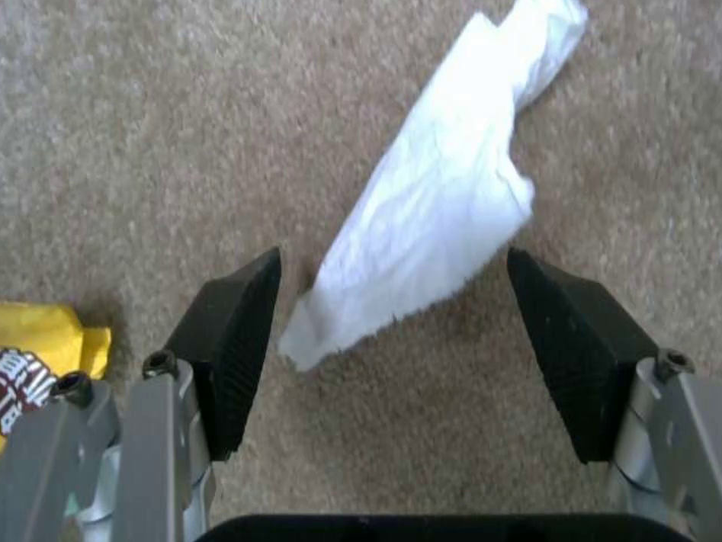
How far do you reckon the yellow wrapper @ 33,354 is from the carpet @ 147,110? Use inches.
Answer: 3.3
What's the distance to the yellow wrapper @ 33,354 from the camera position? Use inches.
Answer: 5.4
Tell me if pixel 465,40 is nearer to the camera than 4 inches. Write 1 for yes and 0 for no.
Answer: 0
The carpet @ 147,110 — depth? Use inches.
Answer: 6.1
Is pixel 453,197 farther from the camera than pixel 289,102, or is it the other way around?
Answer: pixel 289,102
